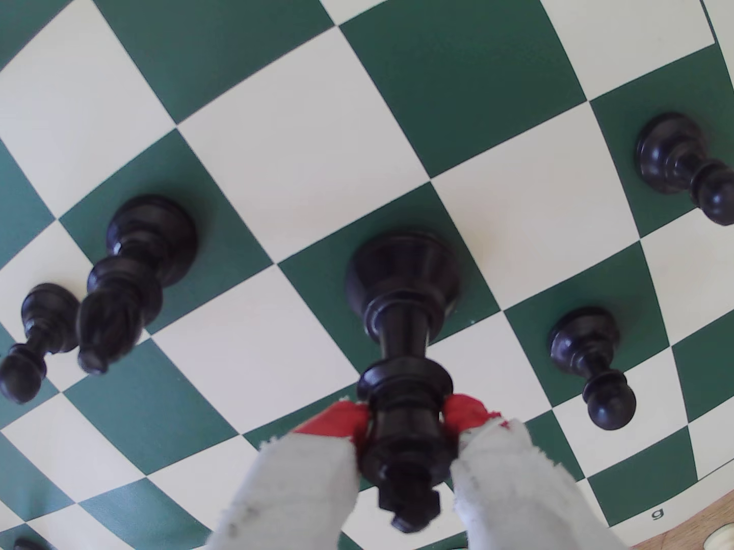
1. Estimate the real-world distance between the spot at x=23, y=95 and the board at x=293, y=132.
Straight line: 61 mm.
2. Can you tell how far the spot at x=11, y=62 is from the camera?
Around 105 mm.
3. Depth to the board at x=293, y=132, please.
It's about 119 mm away.
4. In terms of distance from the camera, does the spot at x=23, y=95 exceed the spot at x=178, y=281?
nope
